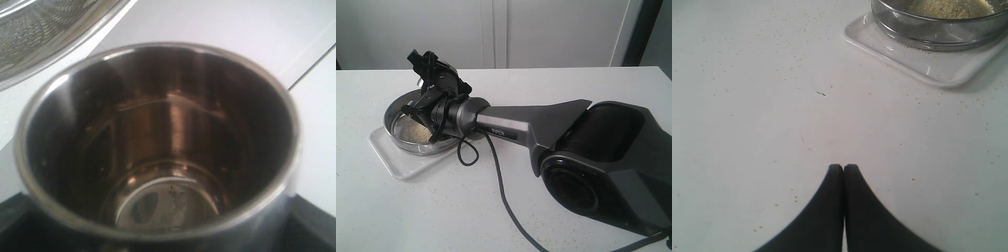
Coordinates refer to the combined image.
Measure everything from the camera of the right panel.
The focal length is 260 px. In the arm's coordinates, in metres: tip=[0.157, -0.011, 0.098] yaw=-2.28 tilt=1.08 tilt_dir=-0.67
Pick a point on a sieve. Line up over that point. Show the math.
Sieve: at (934, 29)
Spot straight below the gripper: (851, 243)
Gap right in the image ≈ 0.107 m
Gap up in the image ≈ 0.228 m
Image right, in the arm's axes = (cos(yaw), sin(yaw)) = (cos(-2.28), sin(-2.28)) = (-0.651, -0.759)
Image up, in the arm's axes = (-sin(yaw), cos(yaw)) = (0.759, -0.651)
Move = gap right · image right + gap up · image up = 0.107 · (-0.651, -0.759) + 0.228 · (0.759, -0.651) = (0.103, -0.230) m
Goal = tip + move = (0.157, -0.011) + (0.103, -0.230) = (0.260, -0.241) m
Length of the move = √(0.103² + (-0.230)²) = 0.252 m
Lined up before moving (within 0.02 m)? 0.252 ≥ 0.02, so no
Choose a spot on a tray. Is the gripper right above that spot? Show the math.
Tray: at (934, 70)
Spot straight below the gripper: (851, 243)
Gap right in the image ≈ 0.106 m
Gap up in the image ≈ 0.193 m
Image right, in the arm's axes = (cos(yaw), sin(yaw)) = (cos(-2.28), sin(-2.28)) = (-0.651, -0.759)
Image up, in the arm's axes = (-sin(yaw), cos(yaw)) = (0.759, -0.651)
Move = gap right · image right + gap up · image up = 0.106 · (-0.651, -0.759) + 0.193 · (0.759, -0.651) = (0.077, -0.206) m
Goal = tip + move = (0.157, -0.011) + (0.077, -0.206) = (0.234, -0.217) m
Length of the move = √(0.077² + (-0.206)²) = 0.220 m
Lined up (within 0.02 m)? 0.220 ≥ 0.02, so no
